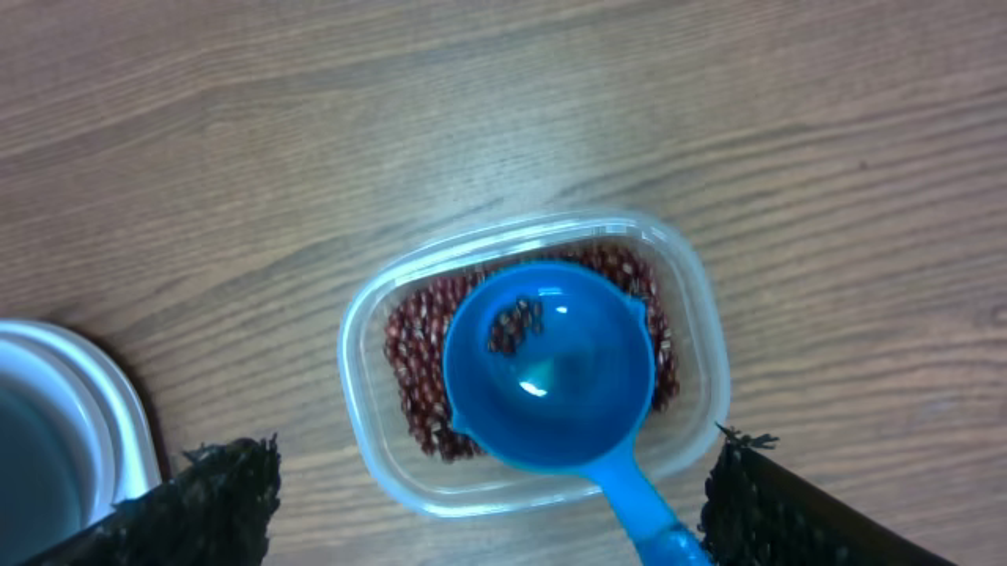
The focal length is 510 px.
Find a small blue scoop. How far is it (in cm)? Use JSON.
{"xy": [551, 403], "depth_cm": 25.2}
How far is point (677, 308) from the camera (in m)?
0.234
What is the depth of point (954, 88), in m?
0.266
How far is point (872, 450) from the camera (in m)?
0.276
